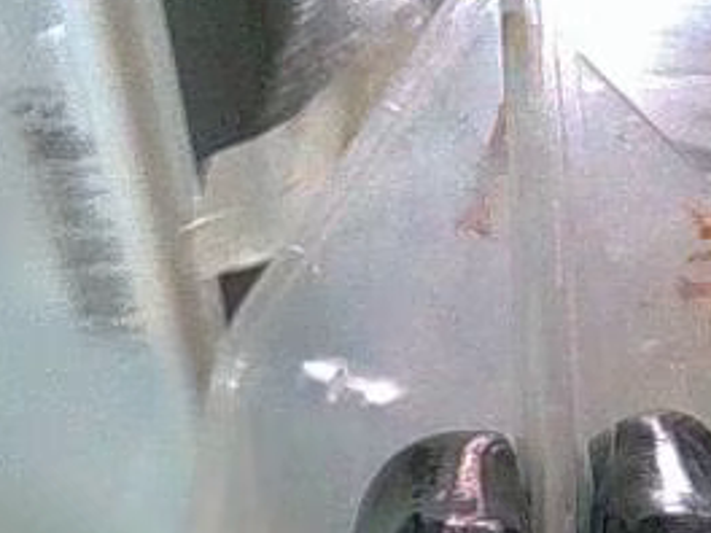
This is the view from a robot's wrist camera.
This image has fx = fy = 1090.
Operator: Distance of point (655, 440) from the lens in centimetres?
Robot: 8.6 centimeters
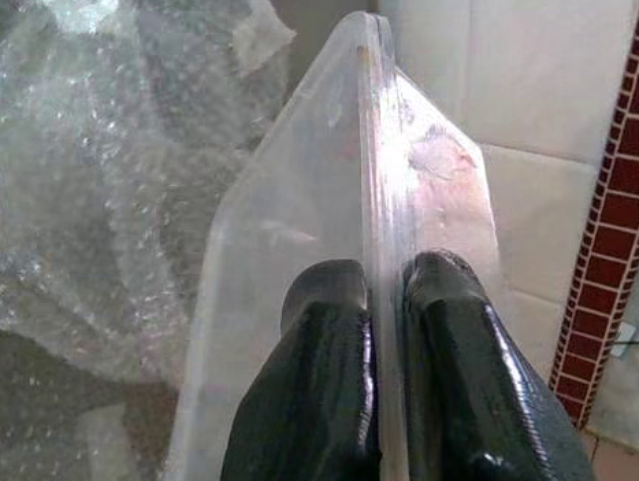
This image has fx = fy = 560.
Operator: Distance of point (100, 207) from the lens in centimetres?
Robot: 28.0 centimeters
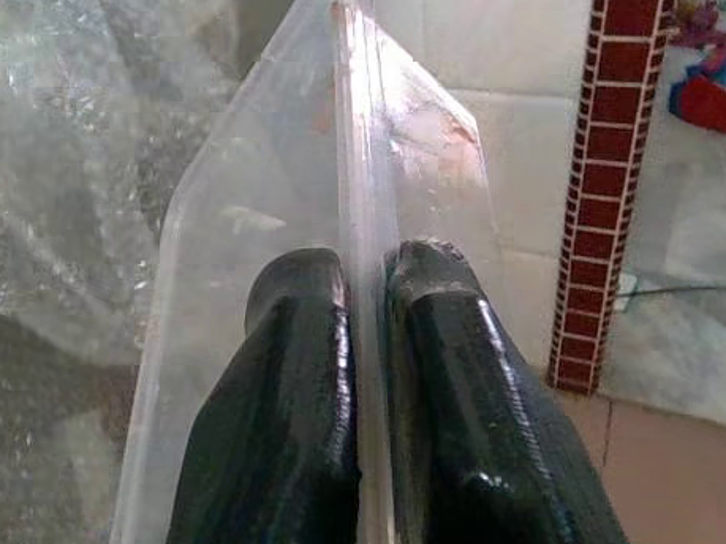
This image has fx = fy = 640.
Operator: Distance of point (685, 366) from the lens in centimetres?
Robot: 101.1 centimeters
